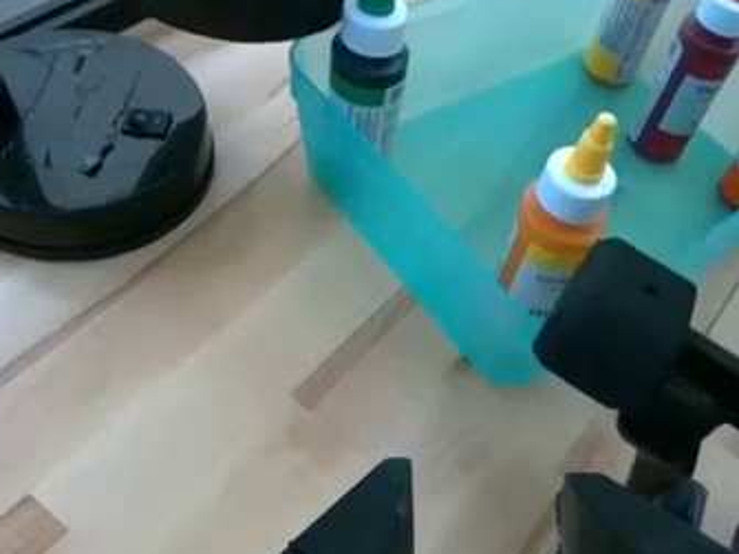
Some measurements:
Taking min over x of the image's centre point and the translucent teal plastic tray at (504, 100), which would be picked, the object or the centre? -> the centre
Which vertical edge of the frame is not the closest one to the translucent teal plastic tray at (504, 100), left or right? -> left
